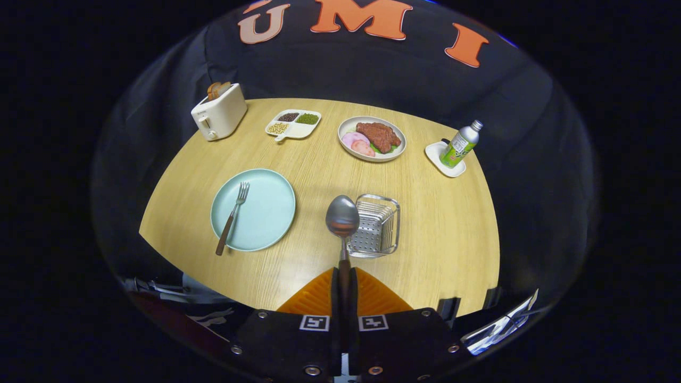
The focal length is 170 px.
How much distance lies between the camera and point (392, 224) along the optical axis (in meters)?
0.315

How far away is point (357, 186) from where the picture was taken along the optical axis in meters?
0.402

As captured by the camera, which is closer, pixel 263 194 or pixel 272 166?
pixel 263 194

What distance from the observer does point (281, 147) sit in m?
0.447

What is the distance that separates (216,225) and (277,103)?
0.582 meters

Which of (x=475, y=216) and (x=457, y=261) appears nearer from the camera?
(x=457, y=261)

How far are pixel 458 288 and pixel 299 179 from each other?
476mm

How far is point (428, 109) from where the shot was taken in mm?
600

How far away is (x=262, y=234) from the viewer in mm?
314

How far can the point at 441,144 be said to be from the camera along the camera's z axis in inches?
19.72

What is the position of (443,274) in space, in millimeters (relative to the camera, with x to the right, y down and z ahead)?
(213, 187, 299)

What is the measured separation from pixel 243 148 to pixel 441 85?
768 millimetres

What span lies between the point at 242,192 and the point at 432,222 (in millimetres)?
448

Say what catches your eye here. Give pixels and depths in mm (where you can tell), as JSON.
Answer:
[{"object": "wooden bench", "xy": [452, 234], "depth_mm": 353}, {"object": "wire cutlery holder", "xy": [375, 226]}, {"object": "toaster", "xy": [219, 111], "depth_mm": 351}]

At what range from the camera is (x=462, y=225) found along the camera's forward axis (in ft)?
1.214

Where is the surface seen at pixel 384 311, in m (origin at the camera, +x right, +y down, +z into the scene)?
(0.022, 0.071, 0.074)

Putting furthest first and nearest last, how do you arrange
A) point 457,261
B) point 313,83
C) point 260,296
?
1. point 313,83
2. point 457,261
3. point 260,296

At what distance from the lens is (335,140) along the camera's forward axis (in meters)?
0.479
